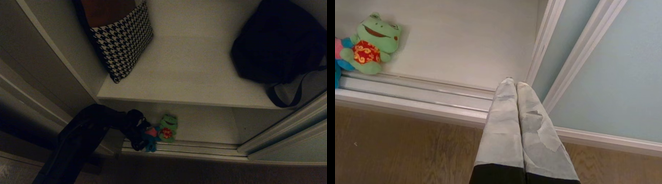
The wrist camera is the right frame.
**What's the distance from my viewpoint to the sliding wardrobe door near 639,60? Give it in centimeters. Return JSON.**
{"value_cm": 38.3}

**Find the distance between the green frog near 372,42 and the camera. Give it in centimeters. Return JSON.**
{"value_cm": 70.6}

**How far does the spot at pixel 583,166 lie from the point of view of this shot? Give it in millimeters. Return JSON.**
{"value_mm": 759}

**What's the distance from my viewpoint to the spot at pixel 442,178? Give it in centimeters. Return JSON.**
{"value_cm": 69.9}

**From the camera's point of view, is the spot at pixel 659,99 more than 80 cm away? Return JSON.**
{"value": false}

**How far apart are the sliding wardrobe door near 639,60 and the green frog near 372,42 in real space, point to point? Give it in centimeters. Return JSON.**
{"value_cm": 70.6}

